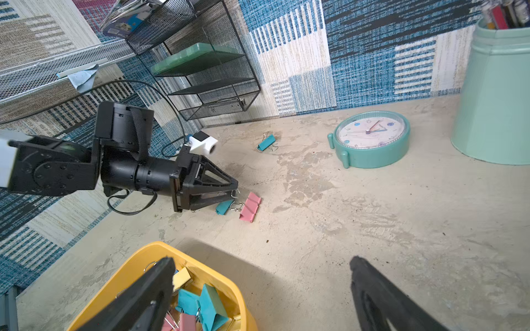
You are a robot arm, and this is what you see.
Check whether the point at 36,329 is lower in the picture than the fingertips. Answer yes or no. Yes
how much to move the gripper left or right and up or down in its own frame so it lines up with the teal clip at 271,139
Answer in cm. Right by 2.3 cm, down by 8.9 cm
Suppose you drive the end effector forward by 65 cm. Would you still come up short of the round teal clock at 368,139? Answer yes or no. No
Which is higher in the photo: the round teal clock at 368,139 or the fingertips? The round teal clock at 368,139
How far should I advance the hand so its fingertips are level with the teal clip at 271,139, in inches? 17.2 in
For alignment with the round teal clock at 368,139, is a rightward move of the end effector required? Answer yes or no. Yes
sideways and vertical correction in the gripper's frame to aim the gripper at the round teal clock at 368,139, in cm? Right by 19.2 cm, down by 2.6 cm
